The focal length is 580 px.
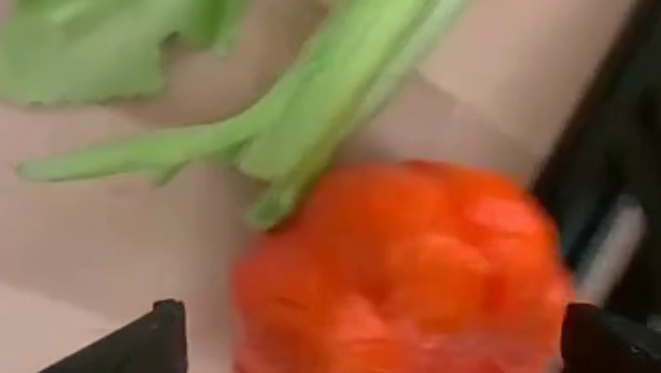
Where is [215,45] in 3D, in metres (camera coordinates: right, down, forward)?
(-0.026, -0.032, 0.135)

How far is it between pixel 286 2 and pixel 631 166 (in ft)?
0.32

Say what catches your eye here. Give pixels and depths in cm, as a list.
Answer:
- orange-red pepper (391, 329): 11.3 cm

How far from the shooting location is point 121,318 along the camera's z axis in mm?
144

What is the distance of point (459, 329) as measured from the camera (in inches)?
4.57

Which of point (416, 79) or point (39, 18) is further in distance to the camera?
point (416, 79)

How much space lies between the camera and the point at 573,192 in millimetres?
163

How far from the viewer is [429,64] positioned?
6.15 inches

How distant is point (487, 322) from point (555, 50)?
0.297 ft

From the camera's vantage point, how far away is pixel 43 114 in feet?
0.42

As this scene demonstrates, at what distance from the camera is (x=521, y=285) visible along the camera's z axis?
121mm

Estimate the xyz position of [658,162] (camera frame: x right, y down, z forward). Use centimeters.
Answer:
(8.3, -0.6, 14.5)

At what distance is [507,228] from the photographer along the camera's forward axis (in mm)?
121

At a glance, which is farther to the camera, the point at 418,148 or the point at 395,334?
the point at 418,148

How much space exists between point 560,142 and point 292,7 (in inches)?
3.64

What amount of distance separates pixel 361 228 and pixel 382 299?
1.5cm

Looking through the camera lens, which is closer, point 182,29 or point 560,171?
point 182,29

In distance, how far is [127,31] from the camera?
0.406ft
